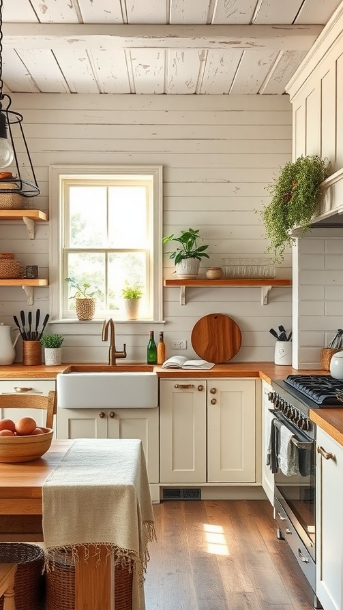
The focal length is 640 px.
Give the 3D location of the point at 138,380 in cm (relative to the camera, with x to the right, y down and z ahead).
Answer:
(-22, 51, 430)

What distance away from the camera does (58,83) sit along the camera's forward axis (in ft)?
15.3

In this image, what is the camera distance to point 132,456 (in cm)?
249

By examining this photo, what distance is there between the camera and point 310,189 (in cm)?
352

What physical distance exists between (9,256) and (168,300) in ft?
4.03

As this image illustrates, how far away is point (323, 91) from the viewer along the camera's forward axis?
3627 mm

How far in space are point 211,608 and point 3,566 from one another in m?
1.12

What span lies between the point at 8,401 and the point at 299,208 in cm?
189

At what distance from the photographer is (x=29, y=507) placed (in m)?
2.09

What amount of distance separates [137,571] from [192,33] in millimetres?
2906

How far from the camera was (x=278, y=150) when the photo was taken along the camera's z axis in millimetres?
4916

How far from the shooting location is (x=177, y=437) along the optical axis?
441 cm

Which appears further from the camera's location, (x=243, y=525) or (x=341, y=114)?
(x=243, y=525)

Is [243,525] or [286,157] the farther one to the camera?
[286,157]

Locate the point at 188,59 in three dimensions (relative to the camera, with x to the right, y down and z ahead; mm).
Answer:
(112, -1609, 4223)

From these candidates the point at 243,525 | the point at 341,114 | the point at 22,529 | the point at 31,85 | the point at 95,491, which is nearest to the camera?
the point at 95,491

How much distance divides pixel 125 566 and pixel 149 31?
2.86m

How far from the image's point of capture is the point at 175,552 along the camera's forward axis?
355 centimetres

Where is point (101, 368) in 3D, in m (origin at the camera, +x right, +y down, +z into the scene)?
(-0.52, 0.47, 4.75)

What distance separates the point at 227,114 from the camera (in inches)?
193

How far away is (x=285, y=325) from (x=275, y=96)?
175 centimetres

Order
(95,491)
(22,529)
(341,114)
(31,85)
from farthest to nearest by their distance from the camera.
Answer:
(31,85) > (341,114) > (22,529) > (95,491)

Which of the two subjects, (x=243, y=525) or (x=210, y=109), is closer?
(x=243, y=525)
